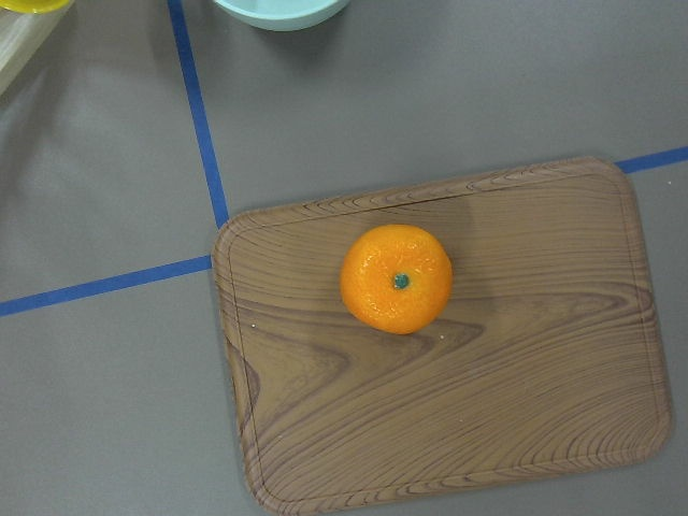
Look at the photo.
In the real scene, the surface at x=316, y=237 and the surface at x=506, y=251 are separated by thirteen centimetres, point to point.
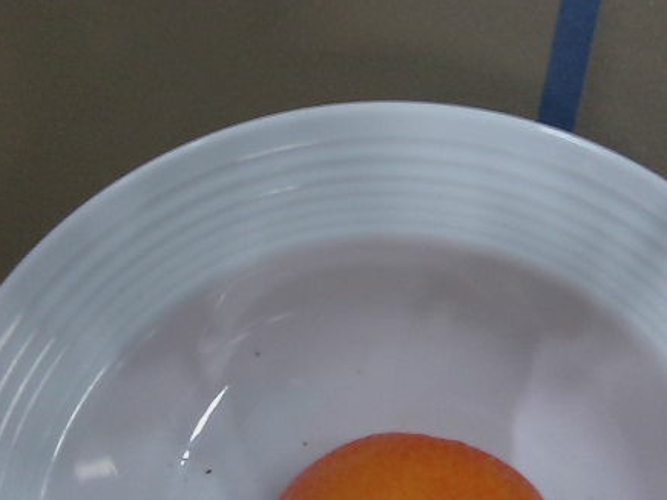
In the real scene, the surface at x=612, y=244 and the surface at x=43, y=249 are separated by twelve centimetres, point to point.
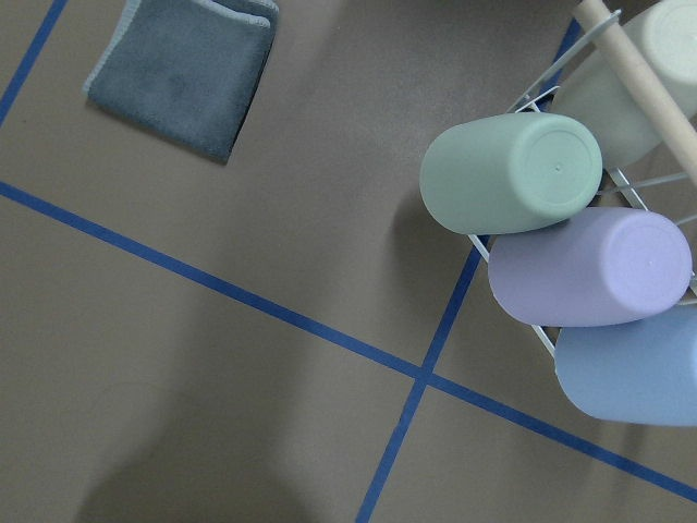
In the real scene, the surface at x=537, y=301 and the surface at x=109, y=481 are separated by thirty-four centimetres, point to point.
